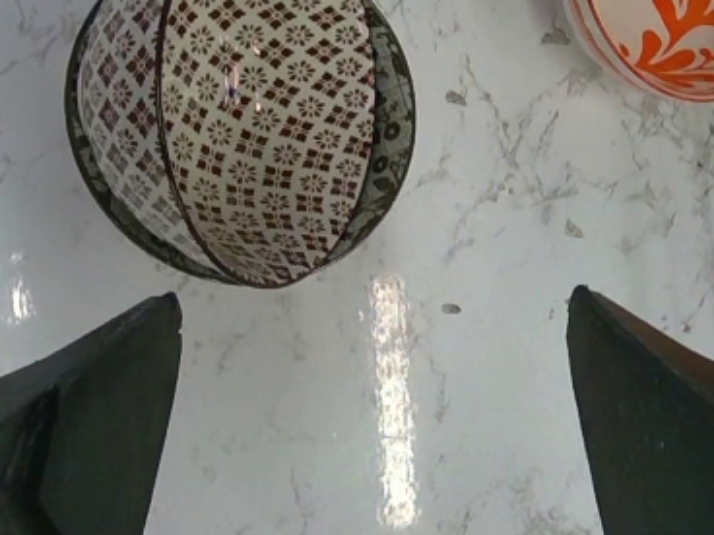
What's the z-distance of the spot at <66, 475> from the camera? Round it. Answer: The spot at <66, 475> sits about 10 cm away.
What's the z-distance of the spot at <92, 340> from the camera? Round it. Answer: The spot at <92, 340> sits about 12 cm away.
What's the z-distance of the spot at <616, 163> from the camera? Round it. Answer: The spot at <616, 163> sits about 37 cm away.
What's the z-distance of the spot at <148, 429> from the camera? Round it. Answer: The spot at <148, 429> sits about 13 cm away.
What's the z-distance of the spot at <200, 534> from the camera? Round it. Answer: The spot at <200, 534> sits about 31 cm away.
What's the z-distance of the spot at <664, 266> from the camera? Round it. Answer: The spot at <664, 266> sits about 38 cm away.
